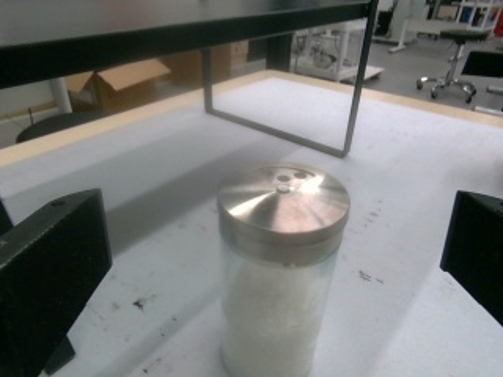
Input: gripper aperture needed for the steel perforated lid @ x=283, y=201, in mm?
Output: 43mm
